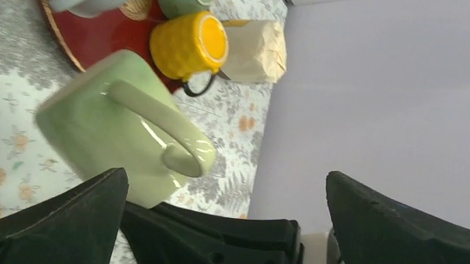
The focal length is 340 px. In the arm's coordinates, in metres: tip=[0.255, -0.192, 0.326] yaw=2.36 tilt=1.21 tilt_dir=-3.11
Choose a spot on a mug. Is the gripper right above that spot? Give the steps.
Mug: pixel (105, 126)
Going straight down, the gripper lands at: (58, 154)
Error right in the image: about 0.013 m
Error up in the image: about 0.018 m
Image right, in the arm's axes = (cos(yaw), sin(yaw)) = (cos(2.36), sin(2.36)) = (-0.710, 0.704)
Image up, in the arm's axes = (-sin(yaw), cos(yaw)) = (-0.704, -0.710)
Move = error right * image right + error up * image up = 0.013 * (-0.710, 0.704) + 0.018 * (-0.704, -0.710) = (-0.022, -0.004) m
New position = tip + move = (0.255, -0.192) + (-0.022, -0.004) = (0.233, -0.196) m
Length of the move = sqrt((-0.022)^2 + (-0.004)^2) = 0.022 m
Lined up (within 0.02 m)? 0.022 >= 0.02, so no
